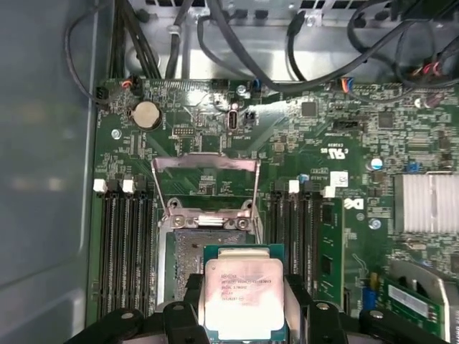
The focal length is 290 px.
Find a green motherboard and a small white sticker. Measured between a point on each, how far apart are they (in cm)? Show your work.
Green motherboard: pixel (330, 150), depth ≈ 21.3 cm
Small white sticker: pixel (338, 177), depth ≈ 21.1 cm
Offset across the image ≈ 2.1 cm
Depth offset = 21.3 - 21.1 = 0.2 cm
Straight-line distance = √(offset across the image² + depth offset²) = √(2.1² + 0.2²) = 2.1 cm
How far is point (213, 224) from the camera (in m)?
0.205
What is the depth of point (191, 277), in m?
0.148
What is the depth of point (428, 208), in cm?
19.9
